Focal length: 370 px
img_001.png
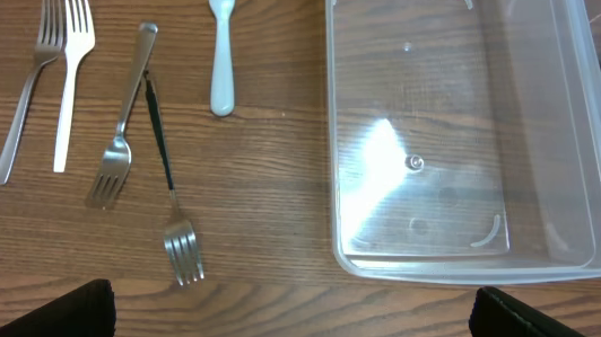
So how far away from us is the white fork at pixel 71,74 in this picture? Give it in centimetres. 34.0 centimetres
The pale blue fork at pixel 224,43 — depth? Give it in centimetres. 35.7 centimetres
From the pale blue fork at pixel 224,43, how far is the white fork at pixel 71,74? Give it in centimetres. 14.6 centimetres
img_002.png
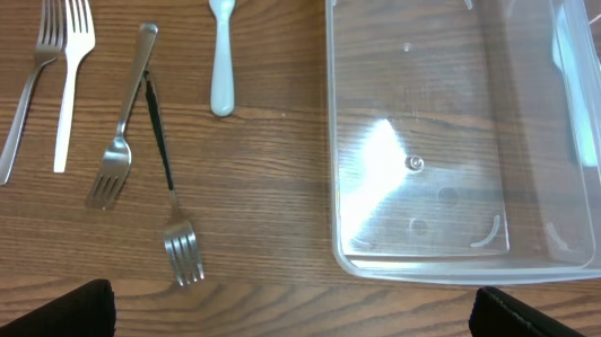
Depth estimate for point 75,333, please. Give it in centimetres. 7.7 centimetres
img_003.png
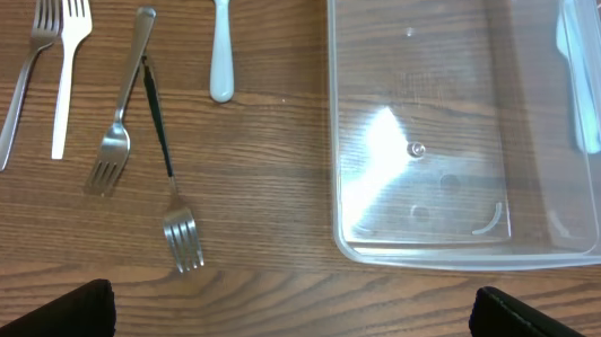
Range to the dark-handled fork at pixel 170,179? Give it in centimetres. 31.9 centimetres
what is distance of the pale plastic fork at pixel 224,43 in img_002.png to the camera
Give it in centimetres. 35.7 centimetres
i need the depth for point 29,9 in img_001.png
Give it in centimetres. 35.7 centimetres
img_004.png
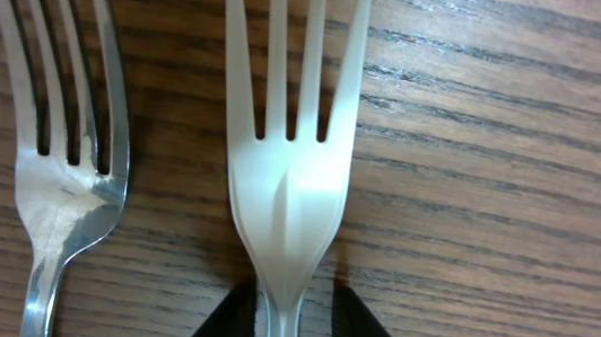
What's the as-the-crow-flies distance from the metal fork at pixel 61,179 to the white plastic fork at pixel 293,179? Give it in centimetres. 5.2 centimetres
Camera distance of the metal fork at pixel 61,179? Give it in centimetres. 8.1 centimetres
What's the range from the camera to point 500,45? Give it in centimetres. 7.5 centimetres
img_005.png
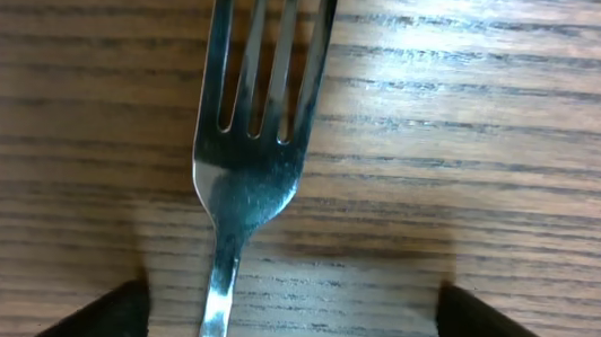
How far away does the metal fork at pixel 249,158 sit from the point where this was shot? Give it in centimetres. 8.1 centimetres
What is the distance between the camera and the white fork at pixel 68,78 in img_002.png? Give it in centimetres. 34.0 centimetres
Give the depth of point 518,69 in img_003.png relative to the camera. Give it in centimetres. 36.1 centimetres
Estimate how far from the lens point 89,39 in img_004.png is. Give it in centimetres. 7.3 centimetres
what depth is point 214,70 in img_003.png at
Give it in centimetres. 33.8 centimetres
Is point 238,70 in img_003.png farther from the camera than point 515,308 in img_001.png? yes
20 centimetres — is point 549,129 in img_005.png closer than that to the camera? yes
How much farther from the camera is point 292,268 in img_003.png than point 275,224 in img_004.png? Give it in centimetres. 22.6 centimetres
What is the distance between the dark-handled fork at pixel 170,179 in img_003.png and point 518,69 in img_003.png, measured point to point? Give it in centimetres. 34.9 centimetres
